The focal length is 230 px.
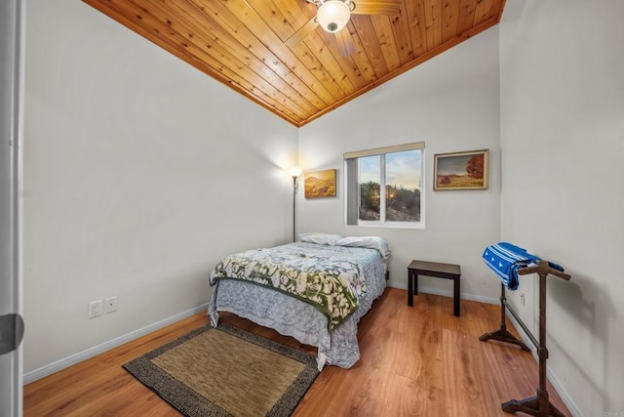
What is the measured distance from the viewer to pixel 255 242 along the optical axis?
3.29 metres

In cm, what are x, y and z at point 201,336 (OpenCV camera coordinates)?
(-99, 114, 208)

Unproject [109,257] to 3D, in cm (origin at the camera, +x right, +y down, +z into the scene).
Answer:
(-165, 40, 190)

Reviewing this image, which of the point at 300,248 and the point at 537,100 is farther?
the point at 300,248

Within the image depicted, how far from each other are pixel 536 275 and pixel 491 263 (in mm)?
391

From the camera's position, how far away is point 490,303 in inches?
108

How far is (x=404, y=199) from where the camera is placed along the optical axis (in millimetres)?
3365

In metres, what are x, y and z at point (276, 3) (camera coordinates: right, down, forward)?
(-0.31, -1.79, 2.04)

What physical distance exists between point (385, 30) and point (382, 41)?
0.49 feet

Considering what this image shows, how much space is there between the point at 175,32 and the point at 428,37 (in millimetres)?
2778

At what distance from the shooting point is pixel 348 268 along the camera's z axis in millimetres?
2066

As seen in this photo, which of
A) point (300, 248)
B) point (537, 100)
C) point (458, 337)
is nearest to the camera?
point (537, 100)

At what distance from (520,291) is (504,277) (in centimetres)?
96

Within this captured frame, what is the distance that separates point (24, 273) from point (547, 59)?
383cm

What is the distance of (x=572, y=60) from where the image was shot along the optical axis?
52.6 inches

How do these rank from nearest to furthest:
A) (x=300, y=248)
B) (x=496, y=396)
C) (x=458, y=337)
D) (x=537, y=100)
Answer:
(x=496, y=396) → (x=537, y=100) → (x=458, y=337) → (x=300, y=248)

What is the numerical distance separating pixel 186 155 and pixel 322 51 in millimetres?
1911

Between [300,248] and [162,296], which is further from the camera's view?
[300,248]

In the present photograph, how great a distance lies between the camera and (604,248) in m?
1.11

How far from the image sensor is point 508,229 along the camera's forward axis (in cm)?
243

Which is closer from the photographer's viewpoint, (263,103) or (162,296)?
(162,296)

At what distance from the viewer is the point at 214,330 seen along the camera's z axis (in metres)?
2.19

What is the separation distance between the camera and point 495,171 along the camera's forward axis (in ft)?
8.88
